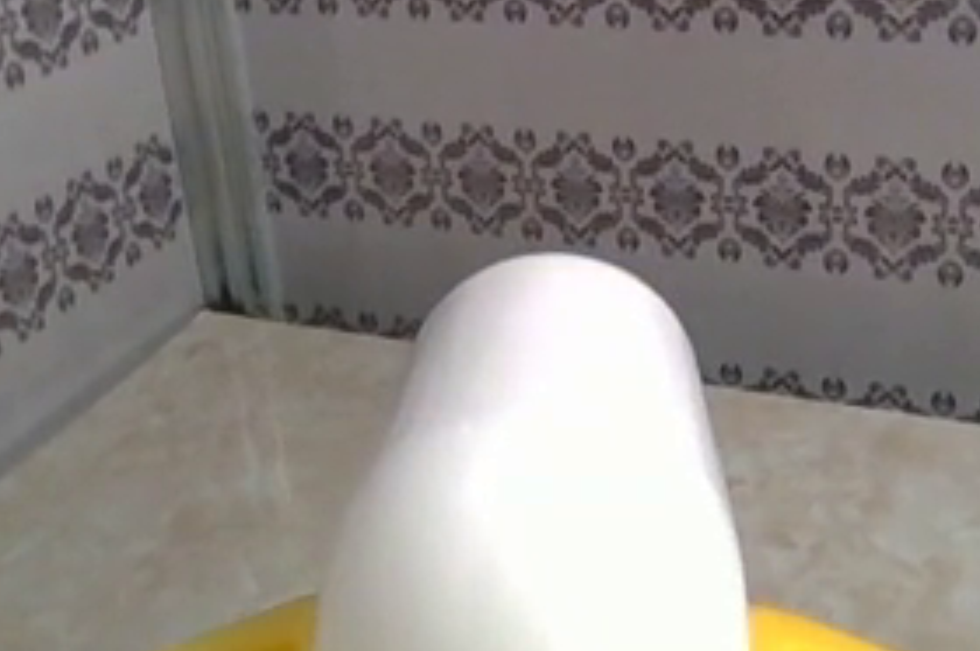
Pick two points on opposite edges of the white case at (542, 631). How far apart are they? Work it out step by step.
True span ≈ 2.0 cm
Opposite edges: (316, 631), (747, 631)
Apparent span = 747 - 316 = 431 px
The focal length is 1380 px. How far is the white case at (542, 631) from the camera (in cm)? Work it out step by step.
Depth = focal length * true span / apparent span = 1380 * 2.0 / 431 = 6.4 cm
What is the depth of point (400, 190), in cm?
83.7
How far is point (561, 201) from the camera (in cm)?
79.5
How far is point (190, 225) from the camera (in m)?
0.871
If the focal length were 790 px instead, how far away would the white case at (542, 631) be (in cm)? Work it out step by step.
Depth = focal length * true span / apparent span = 790 * 2.0 / 431 = 3.7 cm
